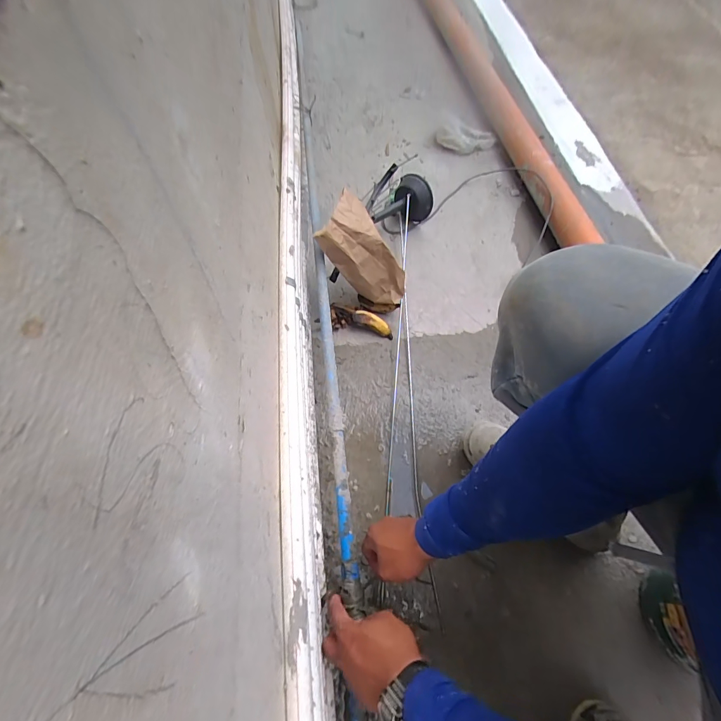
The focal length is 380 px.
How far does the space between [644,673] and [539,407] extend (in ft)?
1.808

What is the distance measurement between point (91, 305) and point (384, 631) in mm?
473

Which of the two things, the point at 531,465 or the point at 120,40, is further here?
the point at 531,465

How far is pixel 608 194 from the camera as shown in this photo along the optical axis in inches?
43.68

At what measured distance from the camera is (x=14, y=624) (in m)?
0.083

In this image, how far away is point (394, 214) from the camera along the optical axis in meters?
0.965

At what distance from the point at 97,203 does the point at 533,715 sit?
78.7 centimetres

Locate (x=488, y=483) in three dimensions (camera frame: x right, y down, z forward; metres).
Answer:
(0.135, 0.130, 0.397)

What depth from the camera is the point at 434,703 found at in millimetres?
351

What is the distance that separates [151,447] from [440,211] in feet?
3.322

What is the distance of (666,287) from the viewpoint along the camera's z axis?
338mm

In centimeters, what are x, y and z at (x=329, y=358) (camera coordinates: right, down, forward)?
(-5.5, -0.4, 65.8)

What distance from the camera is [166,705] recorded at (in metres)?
0.149

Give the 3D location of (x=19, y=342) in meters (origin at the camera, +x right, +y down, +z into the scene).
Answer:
(-0.081, -0.004, 0.090)

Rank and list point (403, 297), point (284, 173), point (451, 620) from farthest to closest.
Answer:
point (403, 297) > point (284, 173) > point (451, 620)

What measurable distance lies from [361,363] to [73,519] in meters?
0.722

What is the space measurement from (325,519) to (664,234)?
1.466 m

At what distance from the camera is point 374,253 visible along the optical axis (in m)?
0.753

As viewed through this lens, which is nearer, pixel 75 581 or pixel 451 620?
pixel 75 581

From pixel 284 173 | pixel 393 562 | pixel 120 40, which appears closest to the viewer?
pixel 120 40

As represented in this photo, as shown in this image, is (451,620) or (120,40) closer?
(120,40)

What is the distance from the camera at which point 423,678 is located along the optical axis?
37.7cm

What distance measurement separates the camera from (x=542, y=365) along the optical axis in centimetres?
39.4
